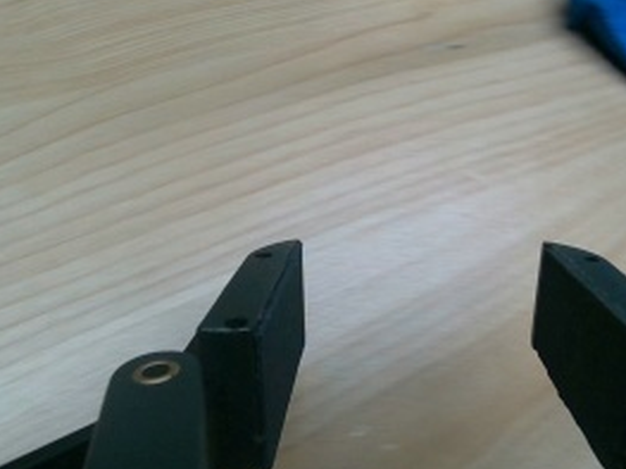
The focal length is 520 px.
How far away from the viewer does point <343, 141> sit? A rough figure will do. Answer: Roughly 16 cm from the viewpoint.
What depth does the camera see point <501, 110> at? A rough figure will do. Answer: The depth is 17 cm.
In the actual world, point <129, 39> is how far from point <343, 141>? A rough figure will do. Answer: Around 8 cm.
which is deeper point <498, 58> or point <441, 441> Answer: It would be point <498, 58>.
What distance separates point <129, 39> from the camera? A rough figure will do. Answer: Estimated at 18 cm.
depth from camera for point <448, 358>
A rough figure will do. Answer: Roughly 12 cm.
